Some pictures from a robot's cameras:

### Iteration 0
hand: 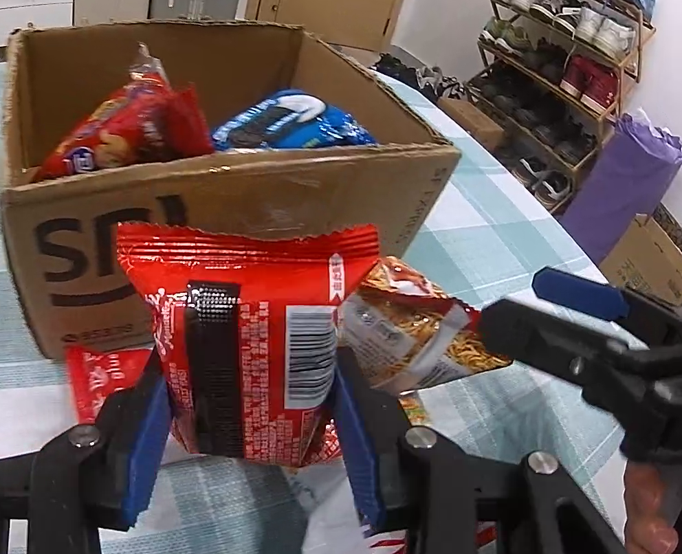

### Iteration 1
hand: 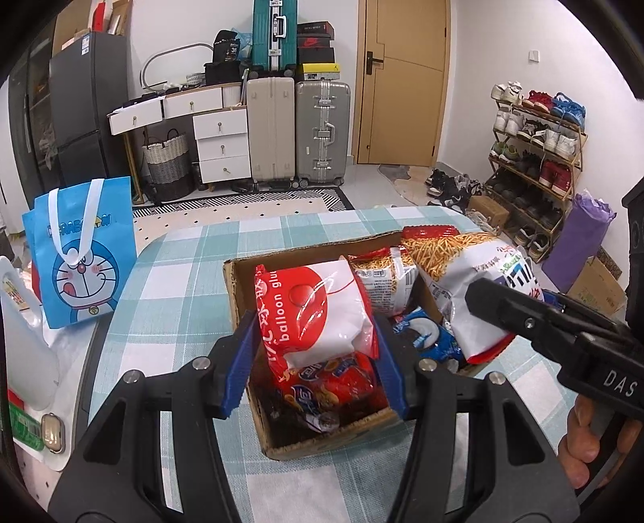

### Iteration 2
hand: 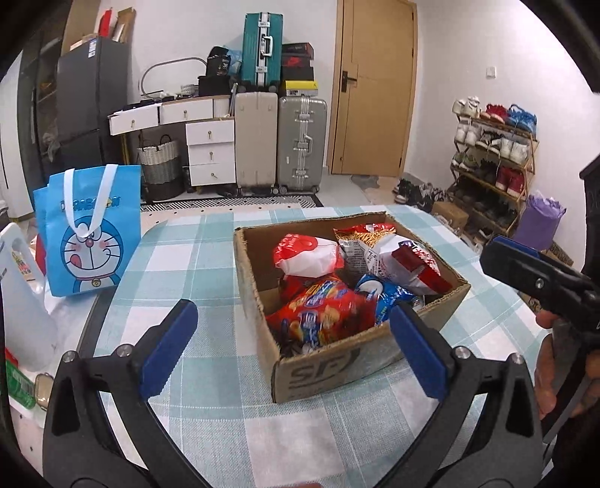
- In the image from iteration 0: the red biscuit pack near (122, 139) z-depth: 11.6cm.
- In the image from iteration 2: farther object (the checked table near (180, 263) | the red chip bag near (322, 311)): The checked table.
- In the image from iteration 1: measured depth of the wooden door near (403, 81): 188.1cm.
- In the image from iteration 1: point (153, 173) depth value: 145.5cm.
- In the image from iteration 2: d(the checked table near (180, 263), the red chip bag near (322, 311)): 28.7cm.
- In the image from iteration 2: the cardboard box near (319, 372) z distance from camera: 14.3cm.
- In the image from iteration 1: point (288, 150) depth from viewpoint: 159.1cm.
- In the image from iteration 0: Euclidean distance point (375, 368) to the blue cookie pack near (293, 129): 10.2cm.
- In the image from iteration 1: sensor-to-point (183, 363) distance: 23.0cm.
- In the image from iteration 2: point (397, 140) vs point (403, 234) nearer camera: Point (403, 234).
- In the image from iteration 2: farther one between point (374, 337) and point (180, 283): Point (180, 283).
